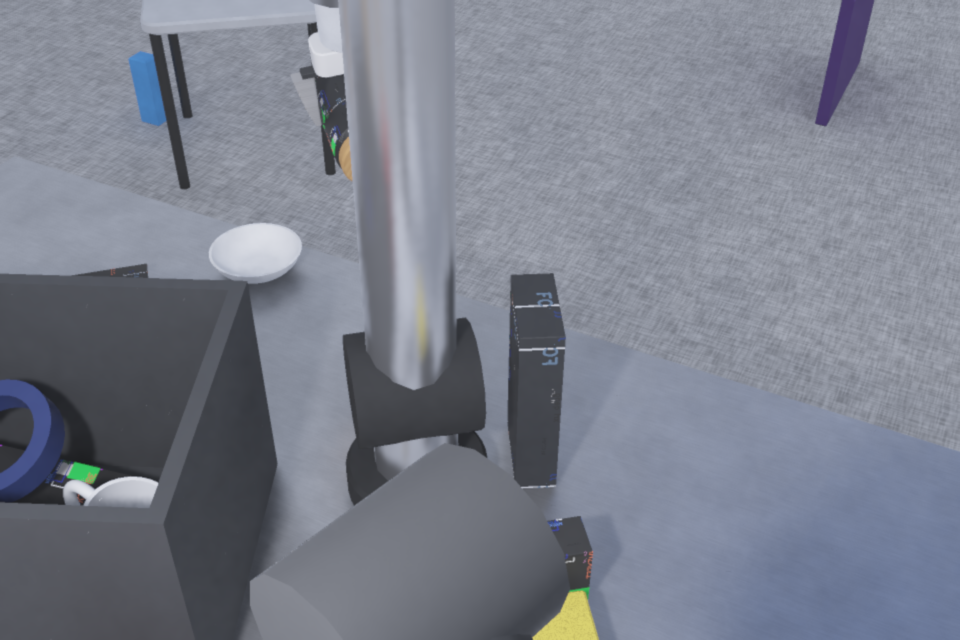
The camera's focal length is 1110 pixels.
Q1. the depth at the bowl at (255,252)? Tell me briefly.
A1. Estimated at 1.318 m.

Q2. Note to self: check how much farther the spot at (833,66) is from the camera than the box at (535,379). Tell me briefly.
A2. Estimated 2.084 m.

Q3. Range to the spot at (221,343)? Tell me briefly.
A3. Around 0.858 m.

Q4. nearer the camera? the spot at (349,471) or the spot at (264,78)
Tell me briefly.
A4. The spot at (349,471), it seems.

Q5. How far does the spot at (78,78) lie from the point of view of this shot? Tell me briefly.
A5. Somewhere near 3.368 m.

